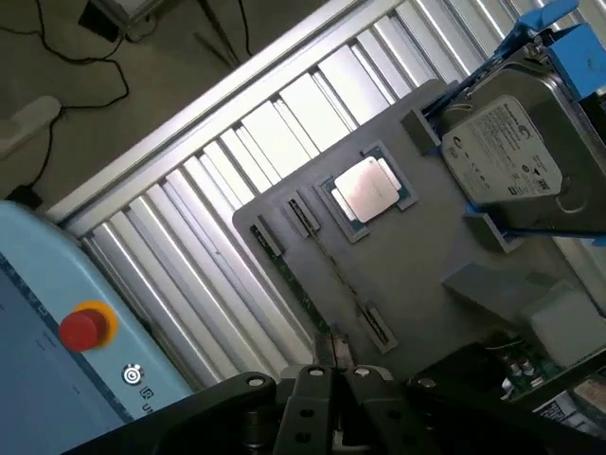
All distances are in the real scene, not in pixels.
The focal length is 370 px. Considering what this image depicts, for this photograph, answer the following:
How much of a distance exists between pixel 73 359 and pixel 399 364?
262 millimetres

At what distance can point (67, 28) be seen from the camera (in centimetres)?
115.8

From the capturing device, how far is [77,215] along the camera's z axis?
0.327 m

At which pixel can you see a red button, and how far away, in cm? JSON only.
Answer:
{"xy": [83, 327], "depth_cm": 26.4}

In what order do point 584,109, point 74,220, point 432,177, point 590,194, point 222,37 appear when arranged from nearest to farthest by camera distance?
point 584,109 < point 590,194 < point 432,177 < point 74,220 < point 222,37

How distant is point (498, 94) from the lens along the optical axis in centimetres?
19.2

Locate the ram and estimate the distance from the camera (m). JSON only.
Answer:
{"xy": [295, 287], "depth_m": 0.311}

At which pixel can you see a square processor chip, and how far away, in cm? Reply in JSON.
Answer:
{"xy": [368, 188], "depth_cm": 29.4}

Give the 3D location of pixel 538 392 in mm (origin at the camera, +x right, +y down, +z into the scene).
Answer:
(194, 132, 303)

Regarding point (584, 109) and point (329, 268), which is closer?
point (584, 109)

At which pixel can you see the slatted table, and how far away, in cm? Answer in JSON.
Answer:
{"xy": [219, 190], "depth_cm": 31.9}

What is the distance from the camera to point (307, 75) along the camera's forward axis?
1.023 ft

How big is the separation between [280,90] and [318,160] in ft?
0.224

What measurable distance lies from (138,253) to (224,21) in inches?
40.09

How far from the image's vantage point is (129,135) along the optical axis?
1164mm

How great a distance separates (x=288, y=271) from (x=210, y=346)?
9.7cm

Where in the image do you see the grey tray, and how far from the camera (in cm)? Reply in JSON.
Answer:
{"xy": [417, 257], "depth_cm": 30.9}

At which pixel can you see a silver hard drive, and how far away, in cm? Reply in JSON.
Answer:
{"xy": [511, 153], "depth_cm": 21.2}

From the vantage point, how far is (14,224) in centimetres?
28.0

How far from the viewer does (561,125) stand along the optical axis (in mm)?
168

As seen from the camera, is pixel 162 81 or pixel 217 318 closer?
pixel 217 318

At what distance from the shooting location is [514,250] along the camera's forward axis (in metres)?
0.307

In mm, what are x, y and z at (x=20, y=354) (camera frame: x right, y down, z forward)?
(-224, 97, 292)
